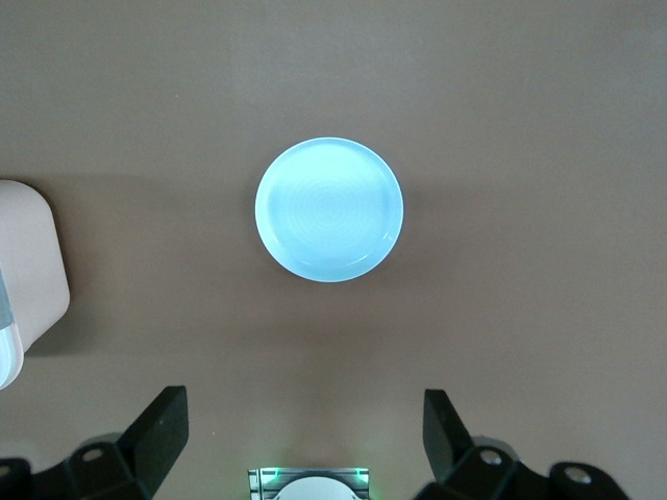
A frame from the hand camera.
If this photo were mirrored side-to-side, on which side of centre would the handle be: right or left?
=> right
Which side edge, left or right, would the handle leave the frame through if it took the shortest horizontal path out?
=> left
